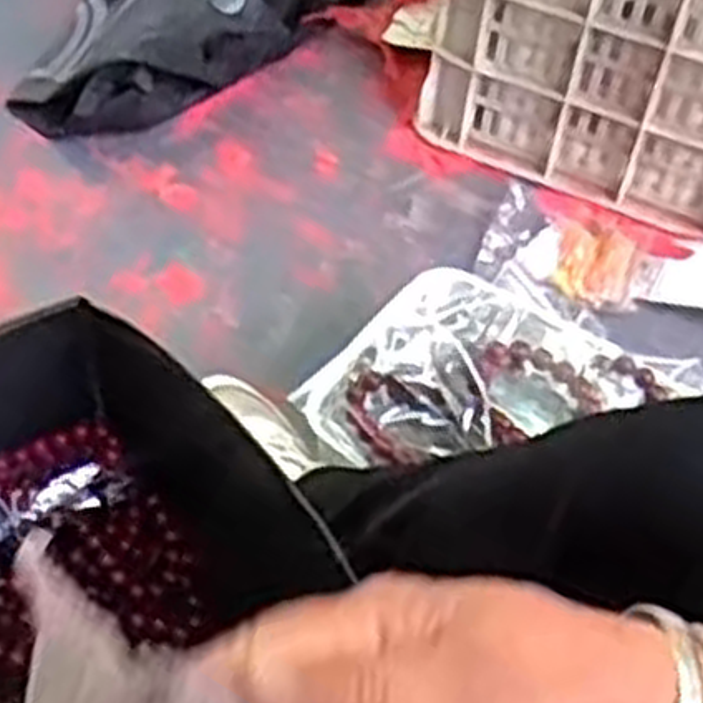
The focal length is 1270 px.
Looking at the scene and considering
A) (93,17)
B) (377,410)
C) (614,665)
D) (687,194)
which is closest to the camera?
(614,665)

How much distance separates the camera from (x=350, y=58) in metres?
1.27

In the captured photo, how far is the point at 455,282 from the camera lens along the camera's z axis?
948mm

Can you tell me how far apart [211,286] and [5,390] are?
0.25 m

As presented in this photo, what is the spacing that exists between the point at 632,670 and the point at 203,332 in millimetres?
747

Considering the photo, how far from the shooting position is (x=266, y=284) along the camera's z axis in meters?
1.08

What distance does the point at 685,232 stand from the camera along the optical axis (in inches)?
44.45

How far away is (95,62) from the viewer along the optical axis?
1114 mm

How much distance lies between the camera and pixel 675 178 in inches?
43.54

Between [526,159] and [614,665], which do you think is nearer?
[614,665]

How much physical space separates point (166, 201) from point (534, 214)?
0.33m

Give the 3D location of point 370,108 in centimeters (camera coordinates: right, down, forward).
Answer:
(1.8, -23.4, 122.3)

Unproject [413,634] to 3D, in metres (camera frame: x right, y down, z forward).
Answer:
(0.015, 0.068, 0.310)

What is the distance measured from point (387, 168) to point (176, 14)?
0.777 feet

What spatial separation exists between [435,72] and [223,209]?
0.777 ft

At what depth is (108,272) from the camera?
1.07 m

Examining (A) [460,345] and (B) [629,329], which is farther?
(B) [629,329]

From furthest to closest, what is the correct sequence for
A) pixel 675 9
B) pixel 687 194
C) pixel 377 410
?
pixel 687 194 > pixel 675 9 > pixel 377 410

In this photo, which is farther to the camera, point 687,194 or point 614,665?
point 687,194

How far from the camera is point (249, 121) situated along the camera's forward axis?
3.984ft

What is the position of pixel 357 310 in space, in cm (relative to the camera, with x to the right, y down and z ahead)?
(0.5, -3.5, 108.6)

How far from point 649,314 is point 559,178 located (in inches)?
6.21

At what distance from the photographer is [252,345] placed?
1.04 m
